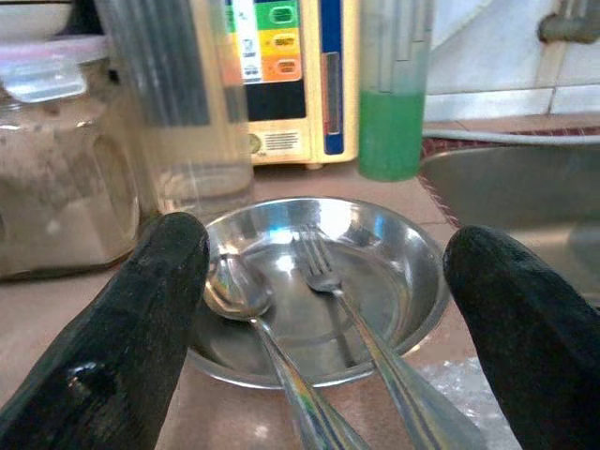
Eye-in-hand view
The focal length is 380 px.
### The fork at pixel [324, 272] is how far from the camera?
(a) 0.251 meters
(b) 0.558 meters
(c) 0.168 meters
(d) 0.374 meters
a

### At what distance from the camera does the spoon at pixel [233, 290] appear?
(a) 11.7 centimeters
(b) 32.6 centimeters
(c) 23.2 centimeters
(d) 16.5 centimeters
c

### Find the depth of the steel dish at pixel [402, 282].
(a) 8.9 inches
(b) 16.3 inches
a

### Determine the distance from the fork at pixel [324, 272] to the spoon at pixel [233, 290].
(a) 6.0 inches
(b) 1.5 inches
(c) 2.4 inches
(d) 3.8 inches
c

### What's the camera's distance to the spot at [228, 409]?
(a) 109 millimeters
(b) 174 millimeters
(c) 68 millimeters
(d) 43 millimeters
b

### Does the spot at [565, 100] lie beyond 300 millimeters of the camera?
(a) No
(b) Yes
b

